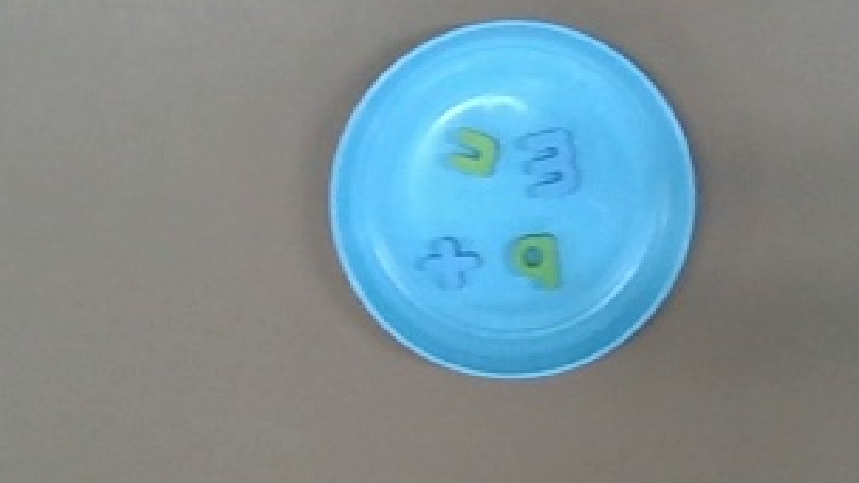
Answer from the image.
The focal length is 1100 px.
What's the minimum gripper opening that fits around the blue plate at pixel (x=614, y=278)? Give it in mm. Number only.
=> 202
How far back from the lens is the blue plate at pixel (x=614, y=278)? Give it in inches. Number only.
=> 24.7
